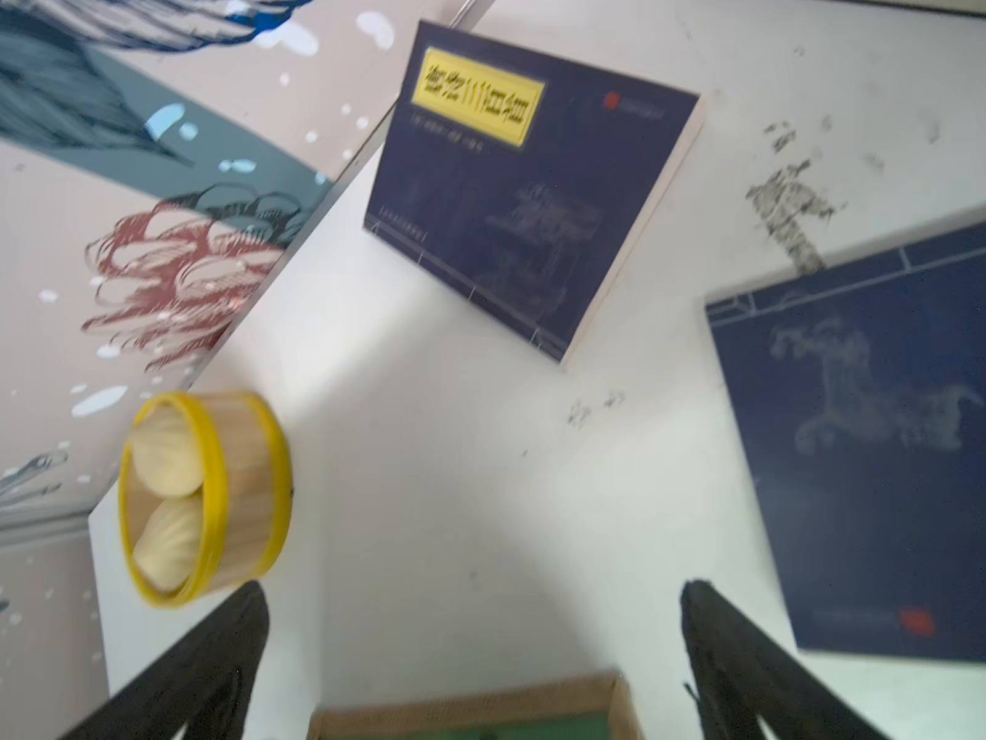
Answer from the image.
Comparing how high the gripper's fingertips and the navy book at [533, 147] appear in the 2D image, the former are lower.
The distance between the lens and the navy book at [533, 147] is 235 mm.
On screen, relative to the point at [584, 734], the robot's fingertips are higher.
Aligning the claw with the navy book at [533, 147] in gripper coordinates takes 31 mm to the right and 86 mm up.
